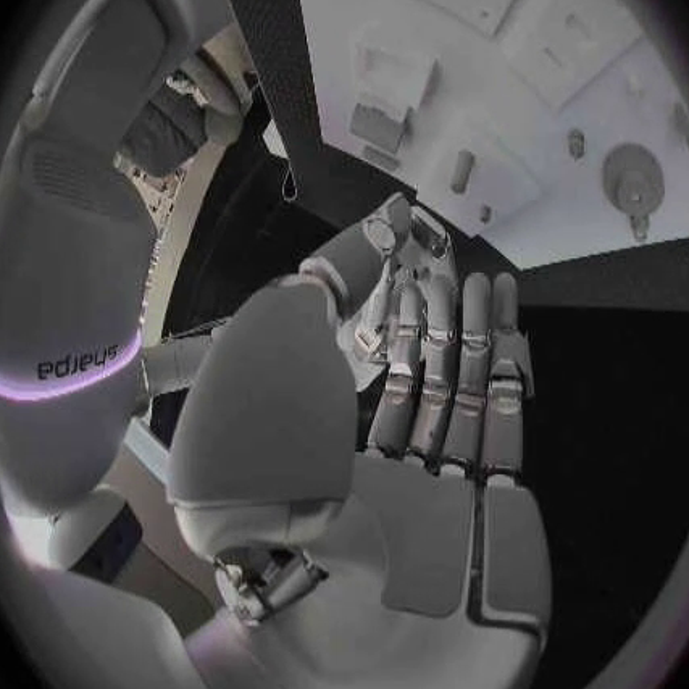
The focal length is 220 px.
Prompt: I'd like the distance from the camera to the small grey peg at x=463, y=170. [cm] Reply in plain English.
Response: Around 16.9 cm.

